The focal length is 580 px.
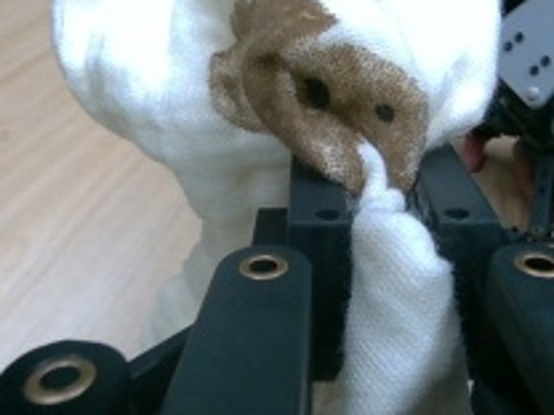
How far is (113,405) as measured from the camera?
0.06 metres

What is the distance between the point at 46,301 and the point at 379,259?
0.25 metres

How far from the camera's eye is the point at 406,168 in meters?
0.10

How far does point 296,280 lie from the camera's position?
73 millimetres

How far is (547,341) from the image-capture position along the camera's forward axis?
6.1 cm

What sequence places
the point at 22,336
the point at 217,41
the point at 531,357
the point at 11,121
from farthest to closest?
the point at 11,121 → the point at 22,336 → the point at 217,41 → the point at 531,357

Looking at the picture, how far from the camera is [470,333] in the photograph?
0.09 m

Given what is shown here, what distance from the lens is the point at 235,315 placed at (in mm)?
68

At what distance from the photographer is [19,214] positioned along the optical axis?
1.089ft

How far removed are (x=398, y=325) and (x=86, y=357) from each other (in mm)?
42

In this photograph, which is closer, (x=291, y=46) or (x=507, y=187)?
(x=291, y=46)

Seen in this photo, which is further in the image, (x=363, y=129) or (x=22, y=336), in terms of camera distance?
(x=22, y=336)

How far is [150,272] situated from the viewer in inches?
12.48

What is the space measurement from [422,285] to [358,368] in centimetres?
1.6

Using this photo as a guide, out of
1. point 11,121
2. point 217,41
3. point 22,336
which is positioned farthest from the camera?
point 11,121

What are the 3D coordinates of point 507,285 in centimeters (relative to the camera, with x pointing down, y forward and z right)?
(1.0, 7.1, 2.9)

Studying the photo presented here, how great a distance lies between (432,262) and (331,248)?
0.01 meters

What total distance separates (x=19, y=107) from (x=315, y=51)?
1.139ft

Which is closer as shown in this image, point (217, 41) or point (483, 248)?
point (483, 248)

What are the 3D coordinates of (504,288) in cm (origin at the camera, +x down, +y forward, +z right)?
(1.0, 7.1, 2.9)

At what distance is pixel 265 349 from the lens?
62 millimetres

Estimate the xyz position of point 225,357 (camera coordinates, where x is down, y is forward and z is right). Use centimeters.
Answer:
(1.6, 6.2, -0.5)
